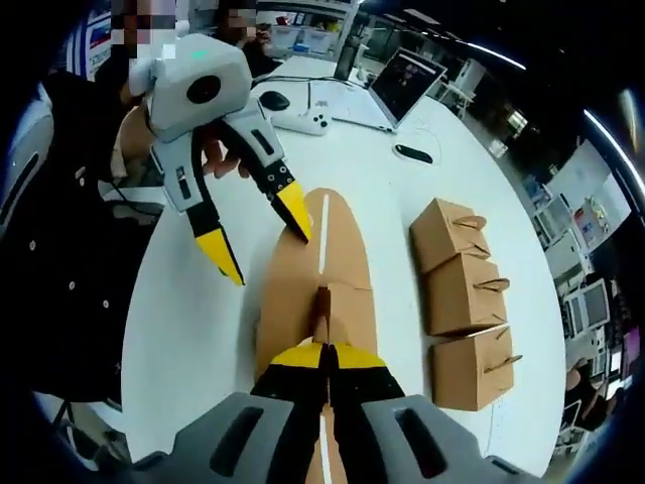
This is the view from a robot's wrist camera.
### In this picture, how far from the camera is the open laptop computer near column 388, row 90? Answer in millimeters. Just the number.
563

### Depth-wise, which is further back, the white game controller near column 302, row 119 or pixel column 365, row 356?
white game controller near column 302, row 119

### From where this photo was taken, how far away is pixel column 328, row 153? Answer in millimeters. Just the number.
408

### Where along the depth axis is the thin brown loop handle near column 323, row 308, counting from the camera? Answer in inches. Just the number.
5.4

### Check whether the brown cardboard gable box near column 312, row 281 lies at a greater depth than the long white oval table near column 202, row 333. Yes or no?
no

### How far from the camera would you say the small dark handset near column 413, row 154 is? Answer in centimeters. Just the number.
48.2

